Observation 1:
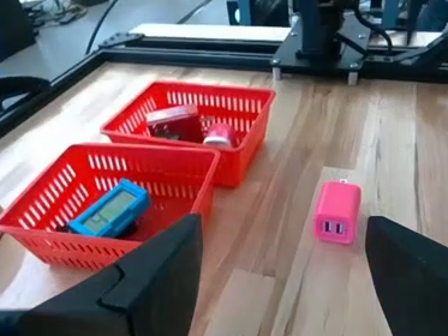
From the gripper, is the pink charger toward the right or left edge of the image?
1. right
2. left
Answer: 1.
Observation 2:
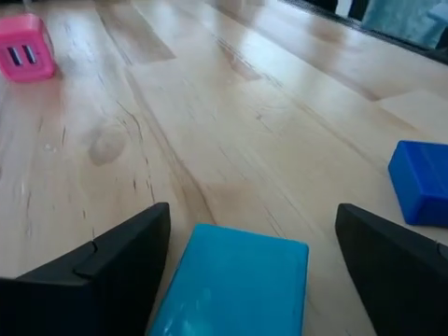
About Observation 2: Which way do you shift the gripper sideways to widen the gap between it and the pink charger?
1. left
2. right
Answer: 2.
